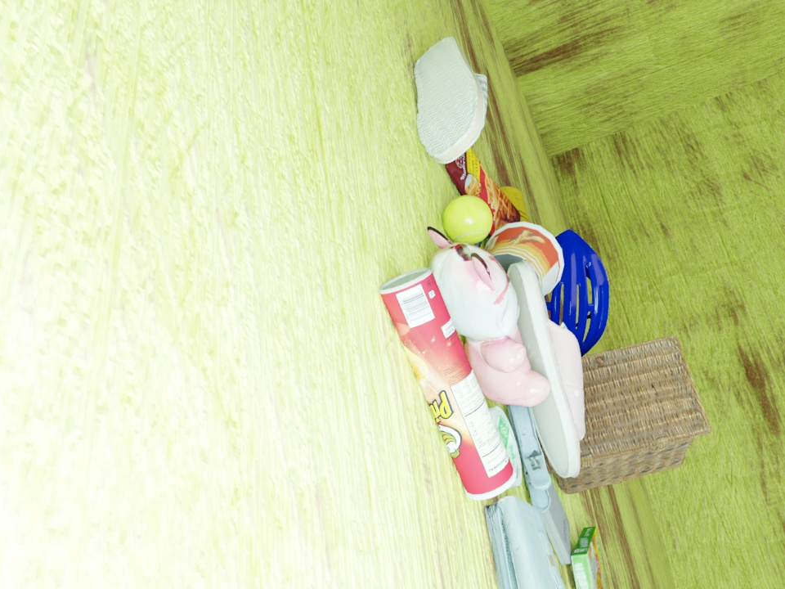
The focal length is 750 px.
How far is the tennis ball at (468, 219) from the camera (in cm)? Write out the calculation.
Opposite edges: (442, 219), (493, 219)
True size across the view ≈ 6.7 cm
Size in the image = 493 − 442 = 51 px
Distance from the camera = focal length × true size ÷ size in the image = 750 × 6.7 ÷ 51 = 98.5 cm
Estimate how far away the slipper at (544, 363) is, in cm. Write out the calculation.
Opposite edges: (515, 263), (570, 477)
True size across the view ≈ 27.3 cm
Size in the image = √((570 − 515)² + (477 − 263)²) = 221 px
Distance from the camera = focal length × true size ÷ size in the image = 750 × 27.3 ÷ 221 = 92.6 cm
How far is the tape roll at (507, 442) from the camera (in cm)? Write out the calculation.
Opposite edges: (497, 406), (519, 485)
True size across the view ≈ 9.6 cm
Size in the image = √((519 − 497)² + (485 − 406)²) = 82 px
Distance from the camera = focal length × true size ÷ size in the image = 750 × 9.6 ÷ 82 = 87.8 cm
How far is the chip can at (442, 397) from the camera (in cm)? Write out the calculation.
Opposite edges: (401, 274), (496, 495)
True size across the view ≈ 22.0 cm
Size in the image = √((496 − 401)² + (495 − 274)²) = 241 px
Distance from the camera = focal length × true size ÷ size in the image = 750 × 22.0 ÷ 241 = 68.5 cm
